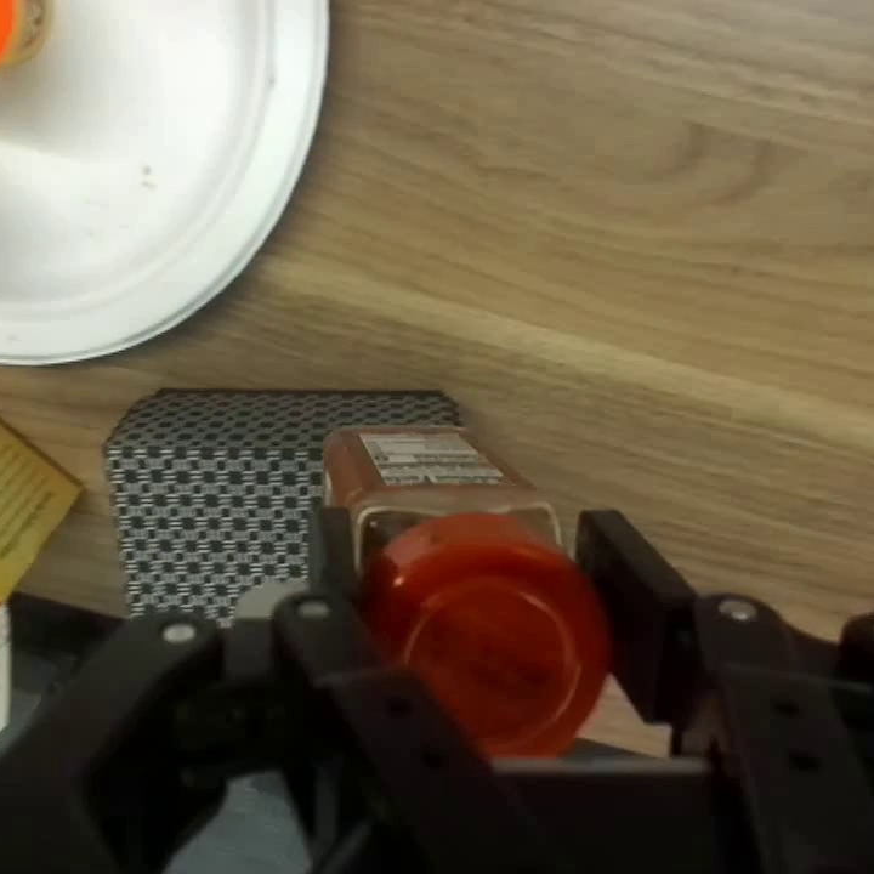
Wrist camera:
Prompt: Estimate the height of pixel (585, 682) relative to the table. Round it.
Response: ~8 in.

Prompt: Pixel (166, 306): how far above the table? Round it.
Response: ~1 in.

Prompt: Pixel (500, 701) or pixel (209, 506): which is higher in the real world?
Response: Pixel (500, 701).

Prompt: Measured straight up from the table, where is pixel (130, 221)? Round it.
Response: ~0 in.

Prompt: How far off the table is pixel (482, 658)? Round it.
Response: ~8 in.

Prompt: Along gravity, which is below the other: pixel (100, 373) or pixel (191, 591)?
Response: Pixel (100, 373).

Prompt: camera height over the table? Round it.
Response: ~12 in.

